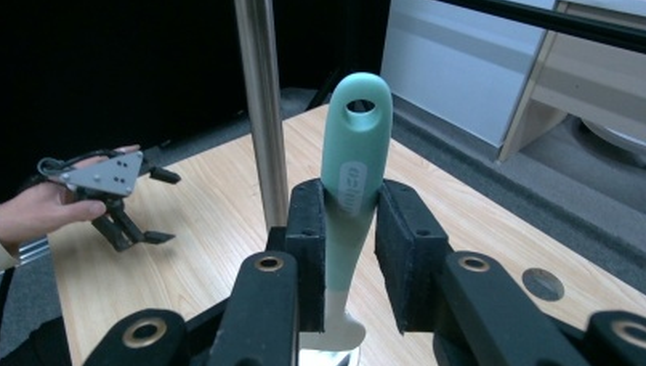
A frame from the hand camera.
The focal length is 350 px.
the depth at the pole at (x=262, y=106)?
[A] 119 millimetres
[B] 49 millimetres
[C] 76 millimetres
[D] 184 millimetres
D
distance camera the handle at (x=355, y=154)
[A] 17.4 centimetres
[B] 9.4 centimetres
B
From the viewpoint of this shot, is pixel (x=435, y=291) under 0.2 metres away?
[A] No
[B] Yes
B
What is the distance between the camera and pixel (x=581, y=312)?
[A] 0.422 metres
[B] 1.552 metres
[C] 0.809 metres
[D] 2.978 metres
A
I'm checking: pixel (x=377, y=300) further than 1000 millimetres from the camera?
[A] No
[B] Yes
A
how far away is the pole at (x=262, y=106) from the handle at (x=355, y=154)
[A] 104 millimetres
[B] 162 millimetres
A
